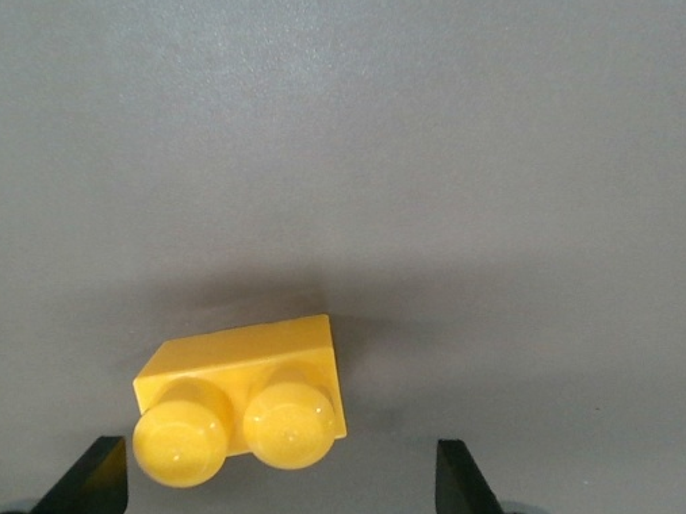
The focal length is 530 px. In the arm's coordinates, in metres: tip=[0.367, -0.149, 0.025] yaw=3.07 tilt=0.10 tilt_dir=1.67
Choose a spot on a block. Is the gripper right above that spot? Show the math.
Block: pixel (253, 388)
Where the gripper would land: (283, 450)
Error right in the picture ≈ -0.008 m
Error up in the picture ≈ 0.024 m
Picture right, in the arm's axes = (cos(yaw), sin(yaw)) = (cos(3.07), sin(3.07)) = (-0.997, 0.072)
Picture up, in the arm's axes = (-sin(yaw), cos(yaw)) = (-0.072, -0.997)
Move = error right * picture right + error up * picture up = -0.008 * (-0.997, 0.072) + 0.024 * (-0.072, -0.997) = (0.006, -0.025) m
New position = tip + move = (0.367, -0.149) + (0.006, -0.025) = (0.373, -0.174) m
Length of the move = sqrt(0.006^2 + (-0.025)^2) = 0.026 m
Lined up (within 0.02 m)? 0.026 >= 0.02, so no
